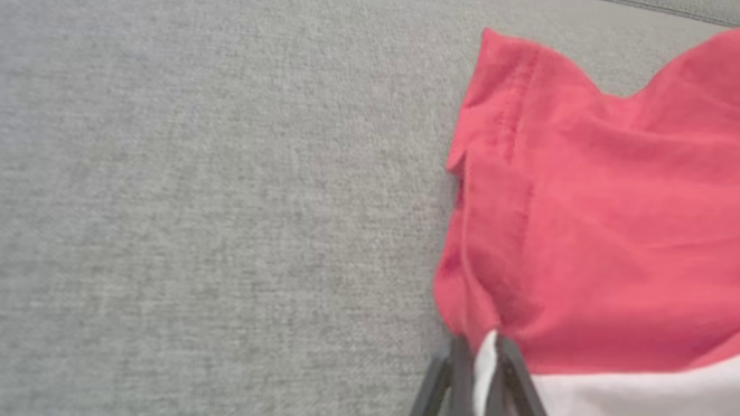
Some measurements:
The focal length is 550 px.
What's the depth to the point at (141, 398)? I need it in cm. about 9.6 cm
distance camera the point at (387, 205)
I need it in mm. about 138 mm
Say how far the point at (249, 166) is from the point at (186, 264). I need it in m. about 0.034 m
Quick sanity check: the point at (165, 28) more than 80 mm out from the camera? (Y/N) Y
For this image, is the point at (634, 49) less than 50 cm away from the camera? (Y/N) Y
